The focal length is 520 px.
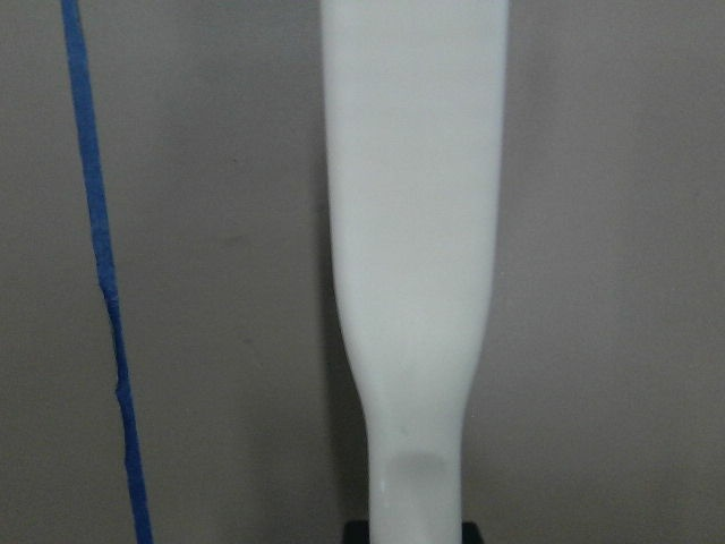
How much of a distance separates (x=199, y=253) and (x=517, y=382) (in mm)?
192

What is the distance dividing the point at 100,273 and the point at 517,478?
269 millimetres

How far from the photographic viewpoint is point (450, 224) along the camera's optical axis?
5.64 inches

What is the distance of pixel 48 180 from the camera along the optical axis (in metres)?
0.269

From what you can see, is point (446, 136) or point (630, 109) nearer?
point (446, 136)

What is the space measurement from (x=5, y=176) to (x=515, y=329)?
11.13 inches

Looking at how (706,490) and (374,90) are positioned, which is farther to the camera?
(706,490)

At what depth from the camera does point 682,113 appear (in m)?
0.263

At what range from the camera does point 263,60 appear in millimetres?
255

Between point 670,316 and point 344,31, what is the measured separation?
0.810ft

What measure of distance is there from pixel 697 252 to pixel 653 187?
0.045m

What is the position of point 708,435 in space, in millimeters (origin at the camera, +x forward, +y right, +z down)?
(311, 205, 99)

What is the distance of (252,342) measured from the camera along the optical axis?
294mm

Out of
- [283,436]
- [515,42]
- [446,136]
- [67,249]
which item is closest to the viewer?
[446,136]

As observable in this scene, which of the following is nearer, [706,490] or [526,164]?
[526,164]

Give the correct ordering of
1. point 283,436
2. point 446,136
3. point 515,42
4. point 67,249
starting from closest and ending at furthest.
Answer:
point 446,136, point 515,42, point 67,249, point 283,436

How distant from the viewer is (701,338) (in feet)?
0.966

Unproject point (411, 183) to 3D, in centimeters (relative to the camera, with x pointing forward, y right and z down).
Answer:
(14.2, 1.3, -2.4)

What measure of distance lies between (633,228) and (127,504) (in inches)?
13.22

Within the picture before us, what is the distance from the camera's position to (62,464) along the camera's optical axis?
0.314m

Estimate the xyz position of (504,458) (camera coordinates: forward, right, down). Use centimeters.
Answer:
(31.5, 8.5, 11.3)

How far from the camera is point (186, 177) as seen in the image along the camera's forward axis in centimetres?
26.9

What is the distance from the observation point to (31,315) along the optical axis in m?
0.289
